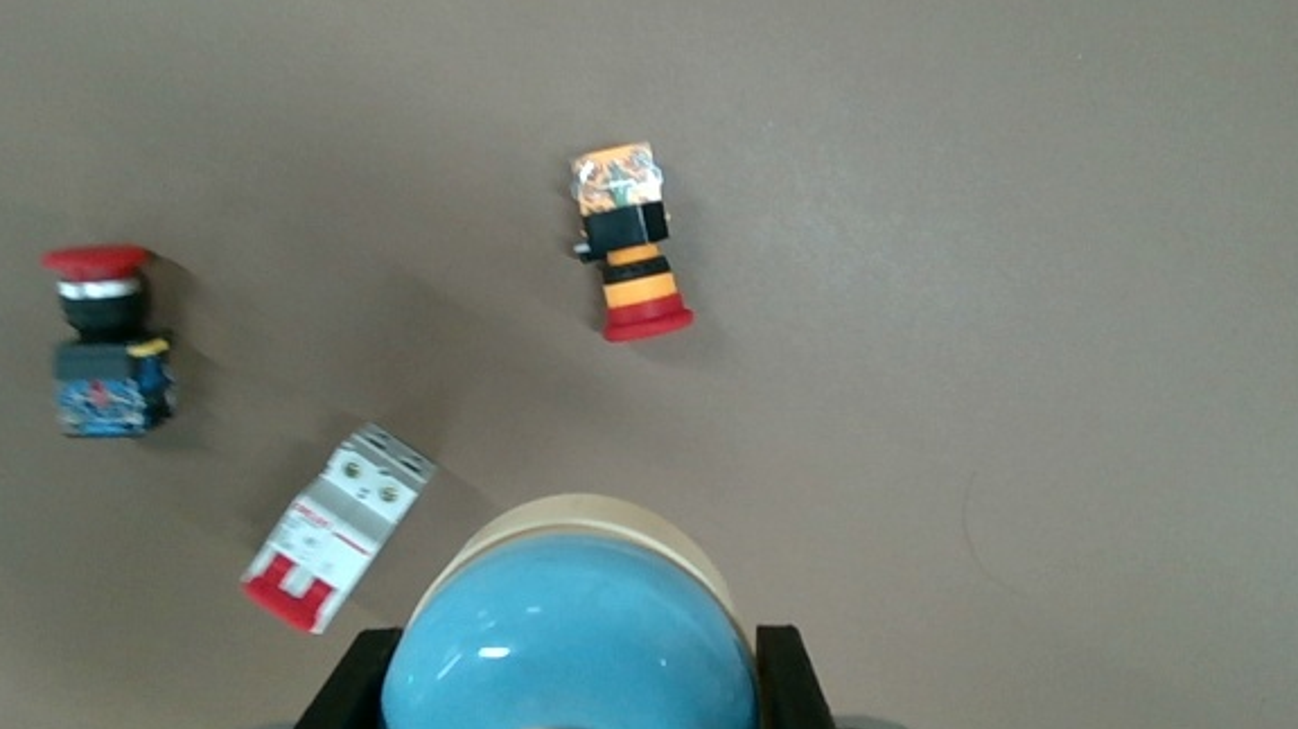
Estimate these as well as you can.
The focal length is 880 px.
Depth-wise, which is further back, the blue bell seen at column 572, row 700 or the breaker seen at column 335, row 527?
breaker
What width must the gripper clear to close on the breaker seen at column 335, row 527 (inches)?
1.5
The breaker seen at column 335, row 527, length end to end (inches)?
3.3
